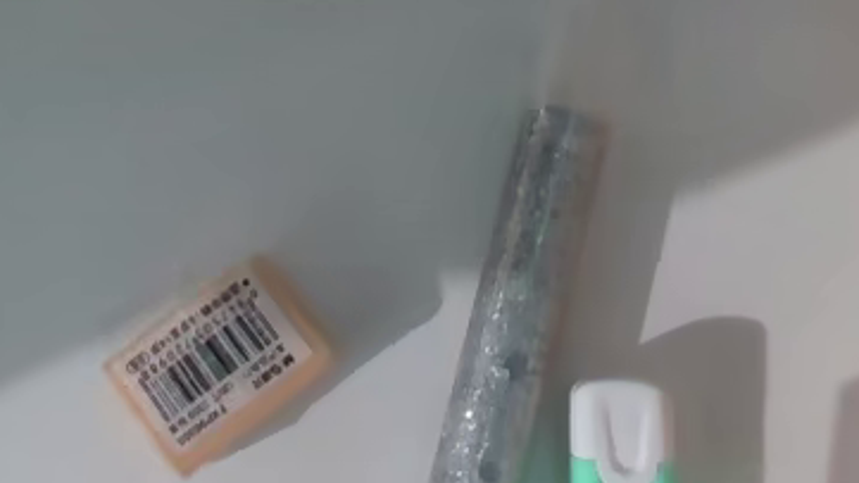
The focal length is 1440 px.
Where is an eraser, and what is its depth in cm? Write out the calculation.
Position in the image: (236, 350)
Edges: (141, 420), (302, 305)
Apparent size = √((302 - 141)² + (420 - 305)²) = 198 px
Real size ≈ 3.1 cm
Depth = focal length × real size / apparent size = 1440 × 3.1 / 198 = 22.5 cm
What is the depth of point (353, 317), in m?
0.238
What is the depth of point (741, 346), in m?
0.234
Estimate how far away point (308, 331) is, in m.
0.228
